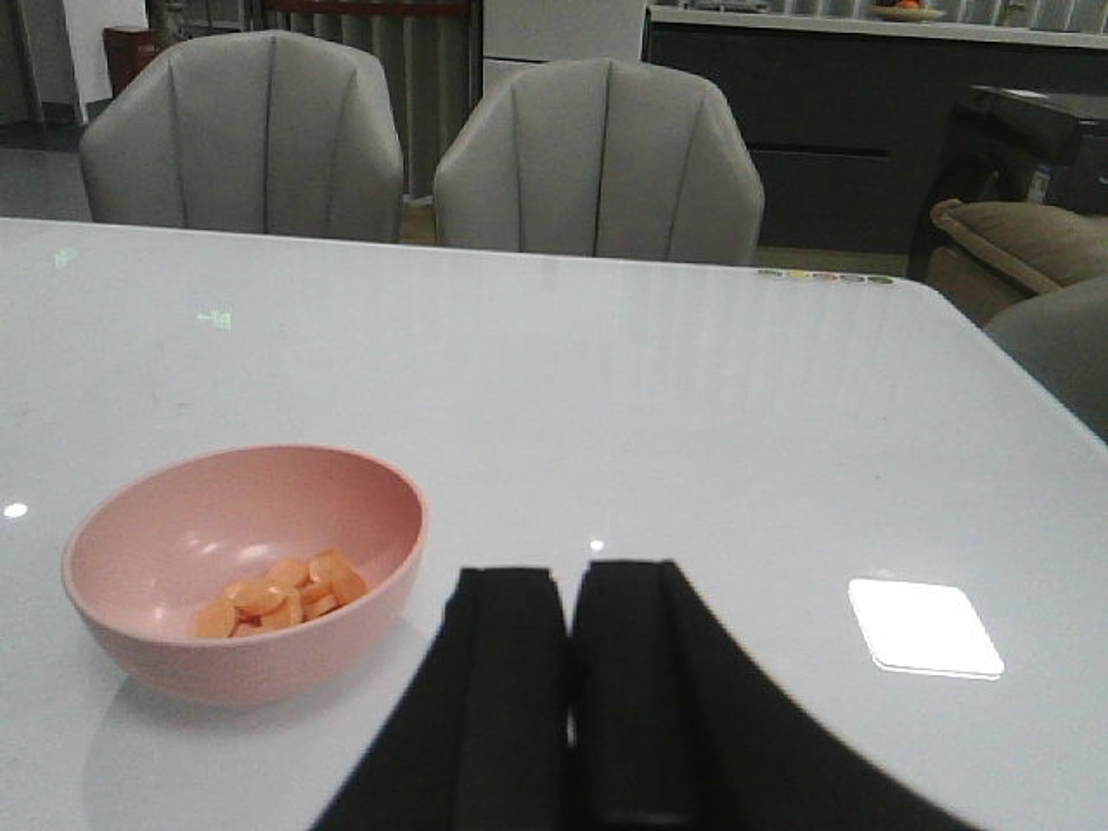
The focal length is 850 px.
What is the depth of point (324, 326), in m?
0.69
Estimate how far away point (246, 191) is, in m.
1.36
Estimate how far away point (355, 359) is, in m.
0.64
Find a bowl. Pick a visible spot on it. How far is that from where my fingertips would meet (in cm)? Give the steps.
Where the fingertips would meet: at (570, 629), depth ≈ 11.7 cm
Bowl: at (210, 520), depth ≈ 37.1 cm
Ahead = object depth - fingertip depth = 37.1 - 11.7 = 25.4 cm
Right of the fingertips ≈ -14.9 cm
Down from the fingertips ≈ 2.2 cm
Distance = √(ahead² + right² + down²) = √(25.4² + (-14.9)² + 2.2²) = 29.5 cm
